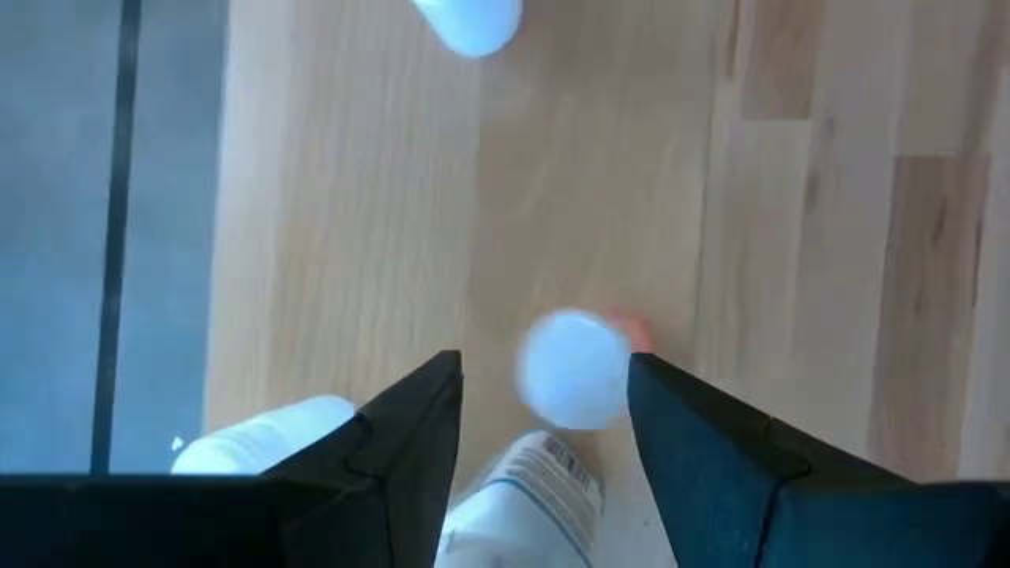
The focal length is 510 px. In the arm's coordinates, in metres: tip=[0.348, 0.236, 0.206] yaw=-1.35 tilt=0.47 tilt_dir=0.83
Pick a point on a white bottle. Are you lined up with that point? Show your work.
White bottle: at (250, 447)
Where the gripper would land: (596, 349)
Error right in the picture: about -0.095 m
Error up in the picture: about -0.026 m
Picture right, in the arm's axes = (cos(yaw), sin(yaw)) = (cos(-1.35), sin(-1.35)) = (0.219, -0.976)
Picture up, in the arm's axes = (-sin(yaw), cos(yaw)) = (0.976, 0.219)
Move = error right * picture right + error up * picture up = -0.095 * (0.219, -0.976) + (-0.026) * (0.976, 0.219) = (-0.046, 0.087) m
New position = tip + move = (0.348, 0.236) + (-0.046, 0.087) = (0.302, 0.323) m
Length of the move = sqrt((-0.046)^2 + 0.087^2) = 0.098 m
Lined up (within 0.02 m)? 0.098 >= 0.02, so no
